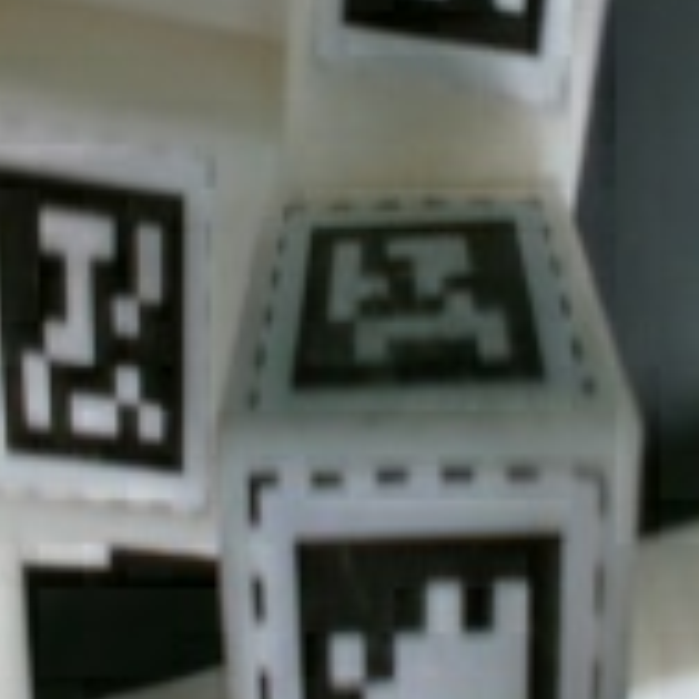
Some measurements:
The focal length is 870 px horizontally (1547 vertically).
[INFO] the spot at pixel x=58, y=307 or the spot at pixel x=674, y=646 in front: the spot at pixel x=58, y=307
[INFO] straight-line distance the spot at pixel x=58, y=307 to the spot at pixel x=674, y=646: 0.148 m
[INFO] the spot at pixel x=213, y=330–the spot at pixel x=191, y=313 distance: 0.004 m
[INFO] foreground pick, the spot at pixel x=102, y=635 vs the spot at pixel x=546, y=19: the spot at pixel x=546, y=19
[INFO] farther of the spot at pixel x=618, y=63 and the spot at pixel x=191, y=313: the spot at pixel x=618, y=63
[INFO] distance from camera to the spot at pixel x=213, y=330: 0.138 m
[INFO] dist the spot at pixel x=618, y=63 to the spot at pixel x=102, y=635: 0.155 m
